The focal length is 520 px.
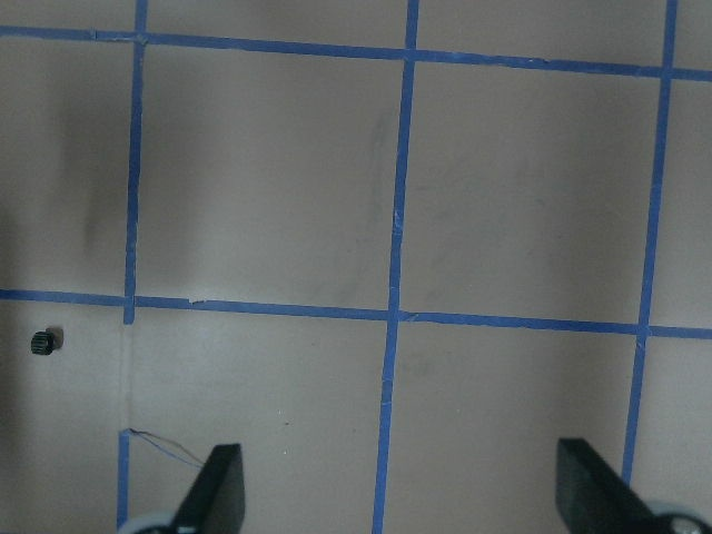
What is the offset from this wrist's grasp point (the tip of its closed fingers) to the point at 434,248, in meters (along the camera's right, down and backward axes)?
(0.059, -0.075, -0.323)

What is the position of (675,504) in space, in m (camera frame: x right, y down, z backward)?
(0.313, 0.235, -0.507)

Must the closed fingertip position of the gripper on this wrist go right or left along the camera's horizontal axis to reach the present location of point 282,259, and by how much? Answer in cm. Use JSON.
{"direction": "left", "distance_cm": 8.3}

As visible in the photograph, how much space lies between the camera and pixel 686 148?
1.572ft

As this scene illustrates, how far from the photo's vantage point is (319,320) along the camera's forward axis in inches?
19.15

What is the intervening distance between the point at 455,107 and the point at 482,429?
0.305m

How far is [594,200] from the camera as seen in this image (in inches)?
18.97

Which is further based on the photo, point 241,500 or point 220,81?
point 220,81

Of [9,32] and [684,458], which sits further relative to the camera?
[684,458]

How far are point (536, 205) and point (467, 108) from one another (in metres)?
0.110

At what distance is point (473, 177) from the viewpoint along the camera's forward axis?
1.569 feet

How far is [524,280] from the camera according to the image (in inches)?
19.16

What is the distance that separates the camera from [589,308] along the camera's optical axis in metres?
0.490

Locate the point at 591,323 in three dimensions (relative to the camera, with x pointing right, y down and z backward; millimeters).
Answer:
(221, 53, -491)

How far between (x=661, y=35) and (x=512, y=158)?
0.578 ft

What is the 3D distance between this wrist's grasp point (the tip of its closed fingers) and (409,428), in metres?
0.352

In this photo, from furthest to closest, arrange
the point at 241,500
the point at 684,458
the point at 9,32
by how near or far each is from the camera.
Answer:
the point at 684,458, the point at 9,32, the point at 241,500

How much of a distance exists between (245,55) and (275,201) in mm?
134

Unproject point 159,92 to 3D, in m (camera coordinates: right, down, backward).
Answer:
(-0.180, -0.158, -0.467)

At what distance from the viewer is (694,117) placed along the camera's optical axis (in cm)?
47.7

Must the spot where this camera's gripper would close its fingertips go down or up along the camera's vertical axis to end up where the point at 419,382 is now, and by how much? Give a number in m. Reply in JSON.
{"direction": "down", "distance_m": 0.052}

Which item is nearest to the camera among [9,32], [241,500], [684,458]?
[241,500]

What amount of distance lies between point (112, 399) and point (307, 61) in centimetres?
36.3

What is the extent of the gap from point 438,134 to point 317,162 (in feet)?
0.375

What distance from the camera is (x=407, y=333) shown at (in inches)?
19.24

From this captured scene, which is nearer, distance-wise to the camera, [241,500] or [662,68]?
[241,500]

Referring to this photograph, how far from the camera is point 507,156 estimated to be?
47.7cm
